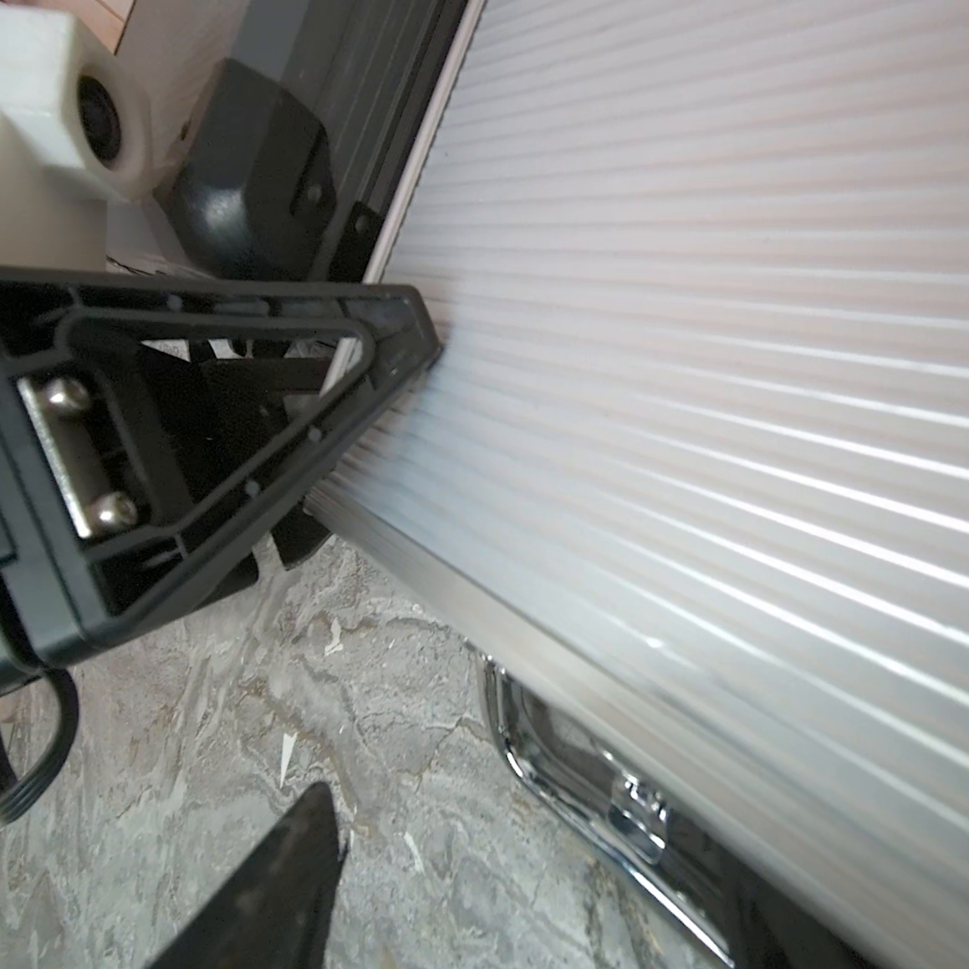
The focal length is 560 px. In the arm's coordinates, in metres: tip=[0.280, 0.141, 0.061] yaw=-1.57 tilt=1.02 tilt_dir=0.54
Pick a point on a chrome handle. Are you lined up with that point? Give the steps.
Chrome handle: at (568, 787)
Going straight down, the gripper lands at: (536, 816)
Gap right in the picture ≈ -0.029 m (as if seen from straight overhead; perspective puts the point's pixel right of the landing spot)
Gap up in the picture ≈ -0.001 m
Picture right, in the arm's axes = (cos(yaw), sin(yaw)) = (cos(-1.57), sin(-1.57)) = (0.001, -1.000)
Picture up, in the arm's axes = (-sin(yaw), cos(yaw)) = (1.000, 0.001)
Move = gap right × picture right + gap up × picture up = -0.029 × (0.001, -1.000) + (-0.001) × (1.000, 0.001) = (-0.001, 0.029) m
New position = tip + move = (0.280, 0.141) + (-0.001, 0.029) = (0.279, 0.170) m
Length of the move = √((-0.001)² + 0.029²) = 0.029 m
Lined up (within 0.02 m)? 0.029 ≥ 0.02, so no
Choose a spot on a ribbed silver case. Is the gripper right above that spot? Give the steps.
Ribbed silver case: at (890, 349)
Going straight down, the gripper lands at: (536, 816)
Gap right in the picture ≈ 0.064 m
Gap up in the picture ≈ 0.055 m
Picture right, in the arm's axes = (cos(yaw), sin(yaw)) = (cos(-1.57), sin(-1.57)) = (0.001, -1.000)
Picture up, in the arm's axes = (-sin(yaw), cos(yaw)) = (1.000, 0.001)
Move = gap right × picture right + gap up × picture up = 0.064 × (0.001, -1.000) + 0.055 × (1.000, 0.001) = (0.055, -0.064) m
New position = tip + move = (0.280, 0.141) + (0.055, -0.064) = (0.335, 0.077) m
Length of the move = √(0.055² + (-0.064)²) = 0.084 m
Lined up (within 0.02 m)? 0.084 ≥ 0.02, so no
